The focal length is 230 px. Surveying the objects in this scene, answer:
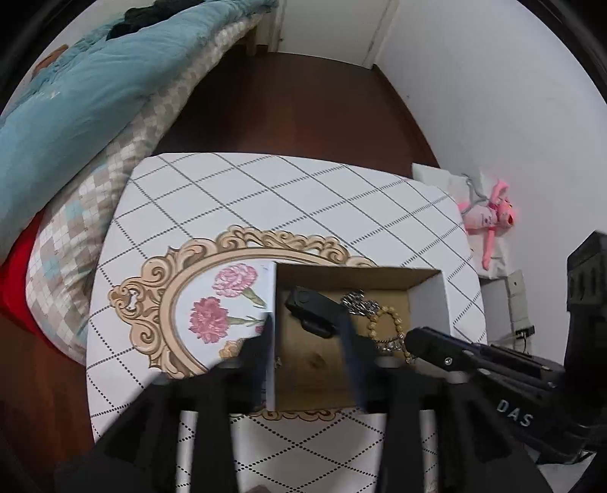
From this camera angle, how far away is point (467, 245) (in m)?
0.334

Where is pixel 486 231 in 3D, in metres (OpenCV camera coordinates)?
(0.657, -0.097, 0.658)

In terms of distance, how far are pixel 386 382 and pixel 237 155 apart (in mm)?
334

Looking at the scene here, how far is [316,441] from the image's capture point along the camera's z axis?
0.193 metres

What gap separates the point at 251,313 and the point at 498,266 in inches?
33.96

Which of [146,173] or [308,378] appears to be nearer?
[308,378]

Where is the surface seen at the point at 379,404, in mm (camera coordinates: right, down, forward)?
(27, 53, 69)

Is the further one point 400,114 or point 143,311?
point 400,114

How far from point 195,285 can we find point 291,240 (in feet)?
0.404

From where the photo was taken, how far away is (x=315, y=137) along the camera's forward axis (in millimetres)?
1004

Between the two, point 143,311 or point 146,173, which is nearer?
point 143,311

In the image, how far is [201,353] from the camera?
209 millimetres

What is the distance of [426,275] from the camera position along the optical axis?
22.7 cm

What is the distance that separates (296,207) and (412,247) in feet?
0.562

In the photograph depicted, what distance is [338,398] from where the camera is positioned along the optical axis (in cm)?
18.7

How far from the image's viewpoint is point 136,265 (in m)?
0.225

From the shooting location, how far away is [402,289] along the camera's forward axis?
0.889 feet

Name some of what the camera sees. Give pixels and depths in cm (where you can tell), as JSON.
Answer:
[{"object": "black watch band", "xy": [309, 309]}, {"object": "white cardboard box", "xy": [428, 303], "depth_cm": 23.3}, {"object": "table", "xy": [265, 197], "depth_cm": 29.1}, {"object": "ornate floral medallion", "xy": [224, 303], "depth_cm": 23.4}, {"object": "pink plush toy", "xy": [489, 216], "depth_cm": 61.6}, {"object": "tan bead bracelet", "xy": [383, 325]}]
